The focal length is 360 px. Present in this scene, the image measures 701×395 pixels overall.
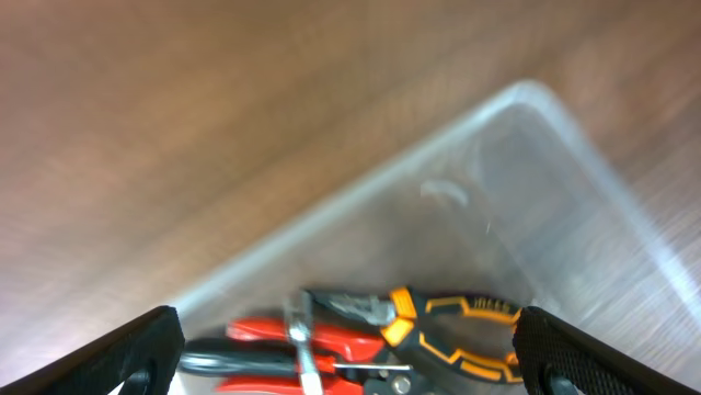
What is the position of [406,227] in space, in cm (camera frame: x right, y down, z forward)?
(4.1, 2.1, 26.4)

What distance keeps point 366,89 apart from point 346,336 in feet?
0.597

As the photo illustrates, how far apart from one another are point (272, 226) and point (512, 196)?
0.186 metres

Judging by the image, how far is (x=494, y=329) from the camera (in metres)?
0.250

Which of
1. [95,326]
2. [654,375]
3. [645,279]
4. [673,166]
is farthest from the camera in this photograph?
[673,166]

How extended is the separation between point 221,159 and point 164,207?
0.051 metres

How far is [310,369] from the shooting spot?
215 millimetres

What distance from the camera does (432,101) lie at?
0.285 metres

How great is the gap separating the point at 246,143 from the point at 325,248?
0.096 meters

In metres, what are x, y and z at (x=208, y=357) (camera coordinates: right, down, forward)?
(-0.087, 0.096, 0.214)

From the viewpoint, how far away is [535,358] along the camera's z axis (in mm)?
86

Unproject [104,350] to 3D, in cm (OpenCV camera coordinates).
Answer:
(-4.8, 2.9, 6.8)

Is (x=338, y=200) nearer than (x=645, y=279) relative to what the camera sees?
Yes

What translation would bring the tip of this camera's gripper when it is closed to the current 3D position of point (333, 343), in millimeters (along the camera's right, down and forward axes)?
(-11, 58, 128)

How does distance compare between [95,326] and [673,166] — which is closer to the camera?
[95,326]

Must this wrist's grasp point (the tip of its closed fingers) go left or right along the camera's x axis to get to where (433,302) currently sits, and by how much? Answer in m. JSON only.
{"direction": "right", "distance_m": 0.055}

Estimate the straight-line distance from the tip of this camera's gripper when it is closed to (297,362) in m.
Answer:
0.142

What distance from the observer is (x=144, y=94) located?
0.847 ft

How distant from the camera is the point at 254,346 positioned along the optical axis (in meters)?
0.220

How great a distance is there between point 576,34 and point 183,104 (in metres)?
0.338

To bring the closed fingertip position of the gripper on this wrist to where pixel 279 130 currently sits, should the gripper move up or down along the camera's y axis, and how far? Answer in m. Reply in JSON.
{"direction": "up", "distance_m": 0.085}

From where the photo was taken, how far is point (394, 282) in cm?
25.5

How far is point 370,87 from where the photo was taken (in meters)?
0.280

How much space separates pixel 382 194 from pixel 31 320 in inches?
9.65

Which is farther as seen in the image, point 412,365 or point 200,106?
point 200,106

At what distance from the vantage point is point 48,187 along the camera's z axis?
24.0cm

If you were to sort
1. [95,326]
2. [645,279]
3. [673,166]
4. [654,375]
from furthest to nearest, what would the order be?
[673,166] > [645,279] > [95,326] > [654,375]
